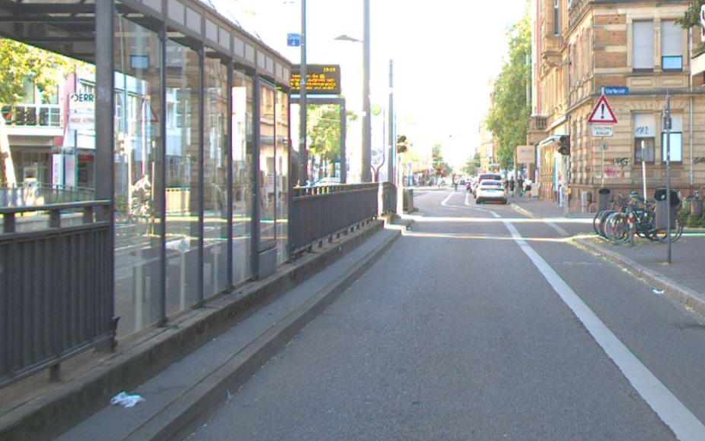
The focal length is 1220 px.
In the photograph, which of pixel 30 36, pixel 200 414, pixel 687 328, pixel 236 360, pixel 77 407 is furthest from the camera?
pixel 687 328

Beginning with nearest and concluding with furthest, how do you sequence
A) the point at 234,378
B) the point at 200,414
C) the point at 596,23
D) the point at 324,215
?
the point at 200,414 < the point at 234,378 < the point at 324,215 < the point at 596,23

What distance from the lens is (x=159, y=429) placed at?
281 inches

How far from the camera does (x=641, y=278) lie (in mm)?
19660

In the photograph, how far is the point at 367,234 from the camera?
27.1 meters

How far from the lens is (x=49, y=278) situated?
7073 millimetres

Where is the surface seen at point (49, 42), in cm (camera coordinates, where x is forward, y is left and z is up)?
(1164, 276, 156)

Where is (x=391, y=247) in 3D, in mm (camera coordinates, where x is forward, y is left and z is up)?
(27853, -896, -566)

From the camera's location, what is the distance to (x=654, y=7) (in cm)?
4940

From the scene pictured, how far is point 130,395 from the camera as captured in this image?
8079 mm

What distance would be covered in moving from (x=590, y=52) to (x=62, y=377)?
156 ft

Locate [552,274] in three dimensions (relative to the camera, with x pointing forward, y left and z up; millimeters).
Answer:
(20455, -3363, -874)

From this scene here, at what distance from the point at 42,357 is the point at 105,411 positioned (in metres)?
0.76

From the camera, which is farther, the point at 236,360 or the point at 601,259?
the point at 601,259

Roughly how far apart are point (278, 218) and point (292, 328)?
206 inches

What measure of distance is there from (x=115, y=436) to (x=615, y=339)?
656 centimetres

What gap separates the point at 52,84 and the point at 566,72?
2738 centimetres

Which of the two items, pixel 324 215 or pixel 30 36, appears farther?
pixel 324 215

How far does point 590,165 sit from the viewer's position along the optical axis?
5359 cm

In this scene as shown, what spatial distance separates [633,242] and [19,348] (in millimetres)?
21220

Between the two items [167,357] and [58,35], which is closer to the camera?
[167,357]

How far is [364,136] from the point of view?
32670 mm

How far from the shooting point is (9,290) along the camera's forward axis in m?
6.41
